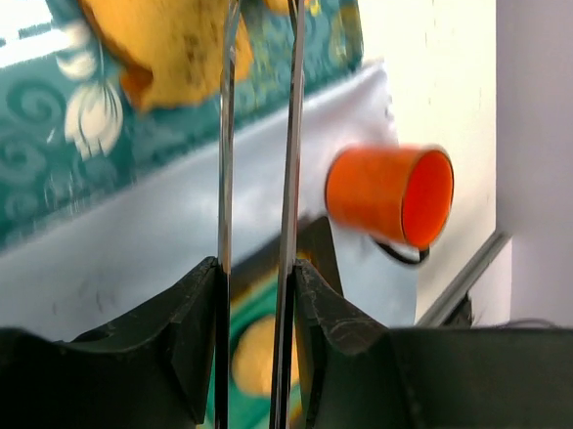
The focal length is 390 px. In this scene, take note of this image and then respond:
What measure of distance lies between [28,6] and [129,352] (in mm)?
203

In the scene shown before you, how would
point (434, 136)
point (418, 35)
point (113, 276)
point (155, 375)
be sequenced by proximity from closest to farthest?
point (155, 375) < point (113, 276) < point (418, 35) < point (434, 136)

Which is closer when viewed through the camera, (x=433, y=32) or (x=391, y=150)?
(x=391, y=150)

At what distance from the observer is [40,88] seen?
194 millimetres

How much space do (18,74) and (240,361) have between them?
0.766ft

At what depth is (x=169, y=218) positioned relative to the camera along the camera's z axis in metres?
0.26

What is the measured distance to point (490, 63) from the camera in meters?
0.56

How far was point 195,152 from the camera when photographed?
25.4 cm

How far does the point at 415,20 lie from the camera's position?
41.7cm

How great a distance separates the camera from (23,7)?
18.3 cm

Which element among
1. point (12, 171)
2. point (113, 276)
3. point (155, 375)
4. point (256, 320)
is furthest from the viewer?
point (256, 320)

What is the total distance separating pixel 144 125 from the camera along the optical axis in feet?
0.77

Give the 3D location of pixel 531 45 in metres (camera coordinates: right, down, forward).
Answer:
(0.358, -0.247, 0.578)

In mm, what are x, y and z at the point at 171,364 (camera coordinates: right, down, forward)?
(-25, 33, 82)

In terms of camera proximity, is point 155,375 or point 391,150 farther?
point 391,150

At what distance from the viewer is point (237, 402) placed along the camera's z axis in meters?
0.33

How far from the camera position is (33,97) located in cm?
19.2

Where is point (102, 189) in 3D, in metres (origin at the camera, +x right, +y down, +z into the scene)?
(-0.108, -0.015, 0.221)

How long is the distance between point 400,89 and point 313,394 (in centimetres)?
39.6

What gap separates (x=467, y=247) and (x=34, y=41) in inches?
24.85

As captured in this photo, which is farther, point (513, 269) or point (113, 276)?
point (513, 269)

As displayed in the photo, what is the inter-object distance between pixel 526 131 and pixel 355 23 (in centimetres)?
45.3

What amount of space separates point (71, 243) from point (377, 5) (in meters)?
0.34
